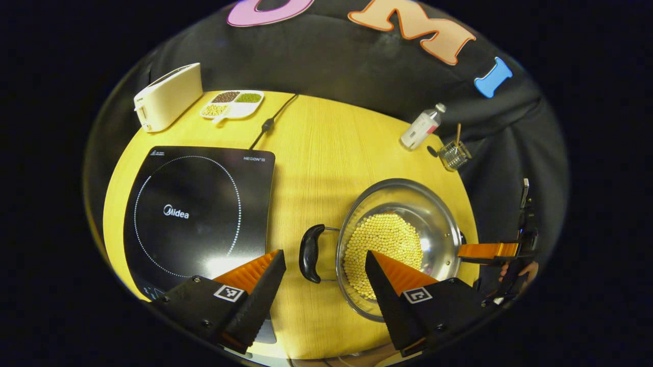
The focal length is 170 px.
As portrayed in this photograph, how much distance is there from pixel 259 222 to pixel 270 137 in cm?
22.3

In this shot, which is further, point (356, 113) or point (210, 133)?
point (356, 113)

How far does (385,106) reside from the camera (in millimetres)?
450

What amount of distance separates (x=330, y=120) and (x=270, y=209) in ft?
1.00

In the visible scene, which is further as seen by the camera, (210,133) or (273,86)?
(273,86)

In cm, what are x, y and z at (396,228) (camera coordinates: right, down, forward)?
(13.1, 8.7, 27.4)

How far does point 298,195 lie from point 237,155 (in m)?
0.13

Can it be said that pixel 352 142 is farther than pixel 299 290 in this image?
Yes

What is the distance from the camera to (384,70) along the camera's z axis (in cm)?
31.5

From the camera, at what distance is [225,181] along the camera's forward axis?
0.20 metres

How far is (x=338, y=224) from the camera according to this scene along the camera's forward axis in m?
0.27

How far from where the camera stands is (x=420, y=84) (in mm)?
333

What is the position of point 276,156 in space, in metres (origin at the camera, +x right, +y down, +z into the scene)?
(-0.099, -0.067, 0.306)

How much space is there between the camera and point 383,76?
33.7 centimetres

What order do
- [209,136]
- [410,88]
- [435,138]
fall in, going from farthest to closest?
[435,138]
[410,88]
[209,136]

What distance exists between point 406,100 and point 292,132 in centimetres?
38.3

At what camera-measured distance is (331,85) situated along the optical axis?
0.39 meters

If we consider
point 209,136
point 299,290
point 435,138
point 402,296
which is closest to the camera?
point 402,296

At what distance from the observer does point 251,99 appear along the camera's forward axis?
353mm

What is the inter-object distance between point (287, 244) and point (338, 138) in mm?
289

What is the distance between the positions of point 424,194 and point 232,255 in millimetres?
321

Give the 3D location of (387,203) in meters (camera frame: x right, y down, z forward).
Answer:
(0.109, 0.034, 0.274)

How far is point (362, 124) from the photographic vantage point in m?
0.44
